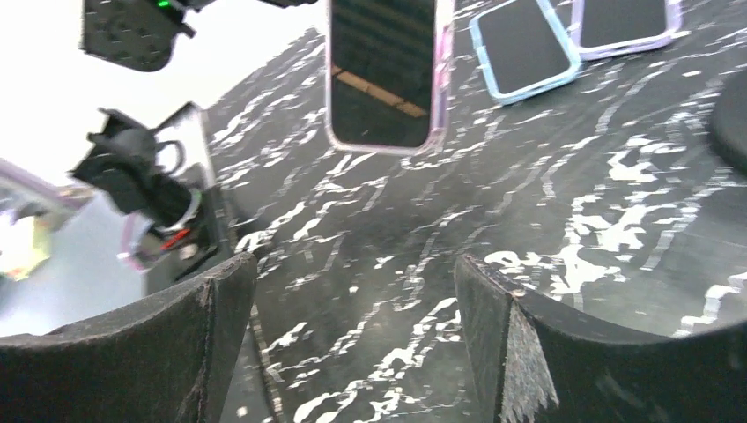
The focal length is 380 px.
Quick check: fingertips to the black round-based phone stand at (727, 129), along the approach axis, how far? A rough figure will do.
12 cm

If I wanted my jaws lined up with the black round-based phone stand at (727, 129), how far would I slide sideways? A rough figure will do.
24 cm to the right

